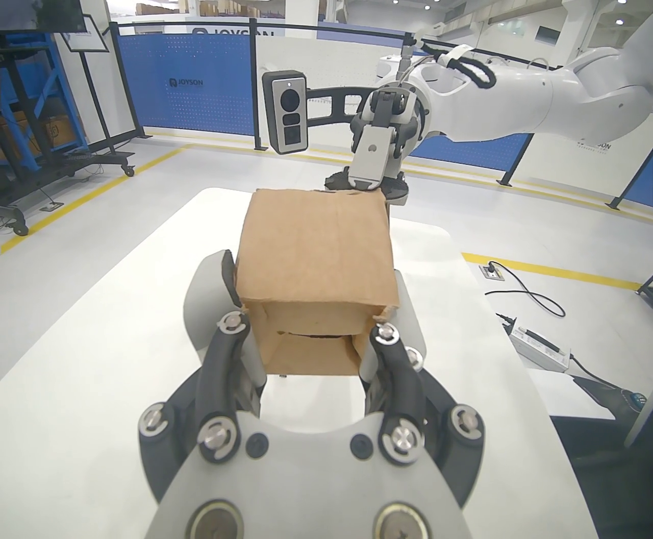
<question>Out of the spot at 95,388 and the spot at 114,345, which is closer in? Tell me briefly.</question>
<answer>It's the spot at 95,388.</answer>
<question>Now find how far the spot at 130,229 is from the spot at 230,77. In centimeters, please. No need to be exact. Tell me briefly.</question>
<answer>Best guess: 202cm.</answer>
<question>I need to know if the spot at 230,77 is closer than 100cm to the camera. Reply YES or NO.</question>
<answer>NO.</answer>
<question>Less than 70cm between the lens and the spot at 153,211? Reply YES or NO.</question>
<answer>NO.</answer>
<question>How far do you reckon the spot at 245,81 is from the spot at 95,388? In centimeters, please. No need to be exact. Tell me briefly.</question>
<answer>About 308cm.</answer>
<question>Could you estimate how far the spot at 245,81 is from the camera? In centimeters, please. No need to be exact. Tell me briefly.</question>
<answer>Maybe 243cm.</answer>
